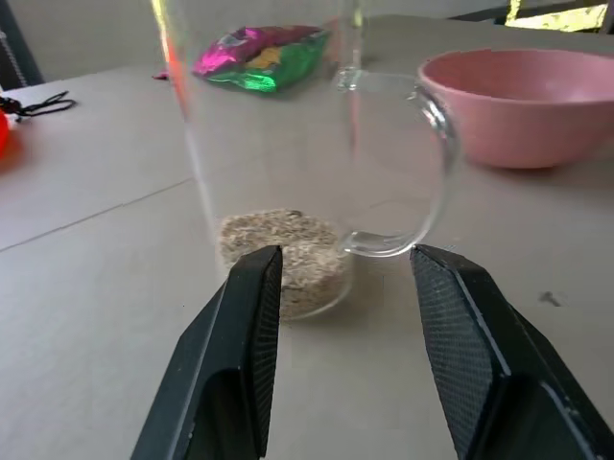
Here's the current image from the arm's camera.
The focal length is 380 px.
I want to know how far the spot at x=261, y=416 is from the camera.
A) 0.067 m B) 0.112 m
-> A
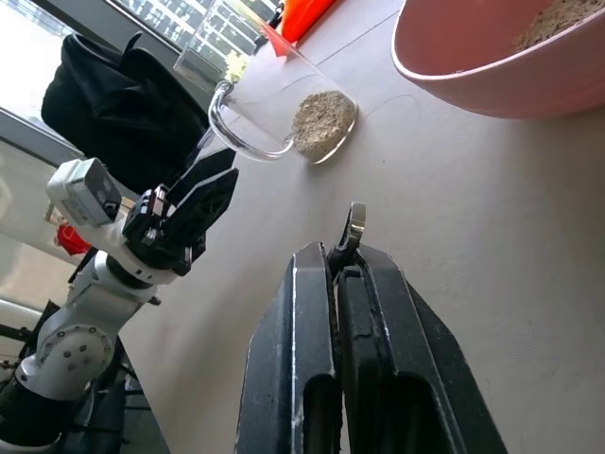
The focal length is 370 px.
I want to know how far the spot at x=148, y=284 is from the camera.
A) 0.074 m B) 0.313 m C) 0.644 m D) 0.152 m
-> B
